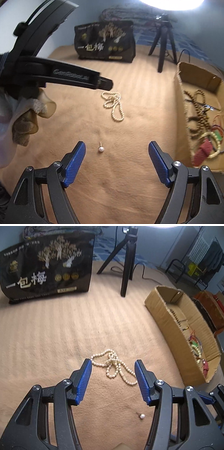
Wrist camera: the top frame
1. how far away is the single pearl earring at (101,148) from the camera in this shot
(Unit: m) Use a full sentence.
Relative to the camera, the single pearl earring at (101,148) sits at a depth of 0.172 m.
2. Farther one, point (58,130) or the cardboard box at (181,89)? Use a full sentence.
Of point (58,130) and the cardboard box at (181,89), the more distant from the viewpoint is point (58,130).
3. Distance of the cardboard box at (181,89) relative to the single pearl earring at (101,148)? (Unit: m) Use a full sentence.
In the real scene, the single pearl earring at (101,148) and the cardboard box at (181,89) are separated by 0.176 m, point to point.
